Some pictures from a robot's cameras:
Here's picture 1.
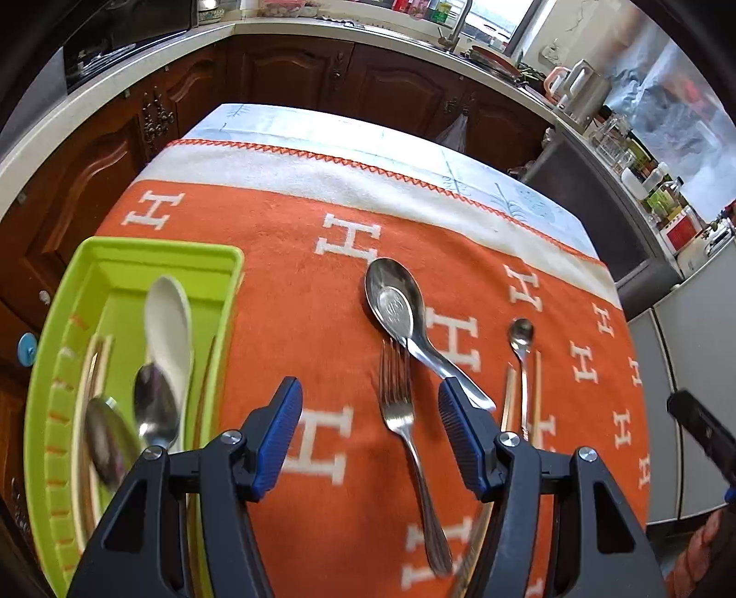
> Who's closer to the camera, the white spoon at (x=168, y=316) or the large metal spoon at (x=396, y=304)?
the white spoon
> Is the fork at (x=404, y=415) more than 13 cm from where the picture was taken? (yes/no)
yes
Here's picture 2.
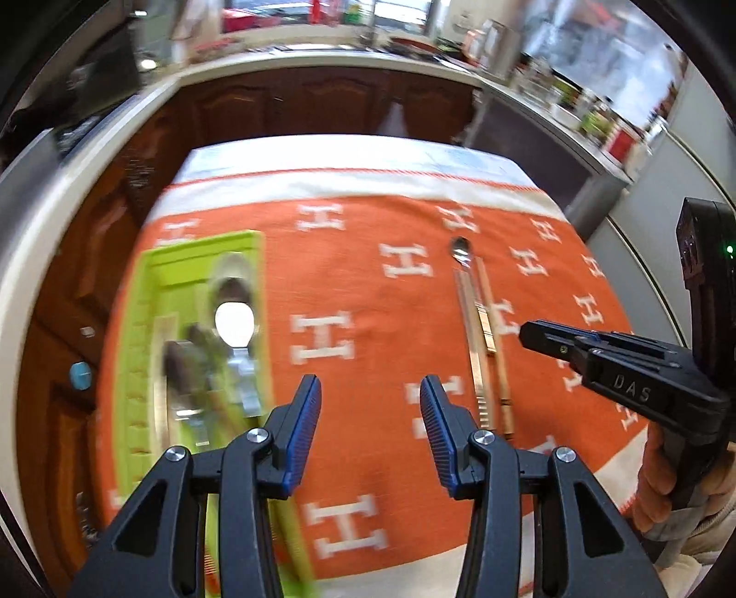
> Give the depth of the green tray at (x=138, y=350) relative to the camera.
17 cm
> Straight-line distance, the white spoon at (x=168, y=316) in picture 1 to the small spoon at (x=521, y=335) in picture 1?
25 cm
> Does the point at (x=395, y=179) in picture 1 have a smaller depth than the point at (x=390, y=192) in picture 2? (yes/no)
yes
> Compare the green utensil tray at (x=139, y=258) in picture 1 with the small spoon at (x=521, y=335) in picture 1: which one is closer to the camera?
the green utensil tray
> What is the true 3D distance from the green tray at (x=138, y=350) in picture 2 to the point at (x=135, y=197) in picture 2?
47 cm
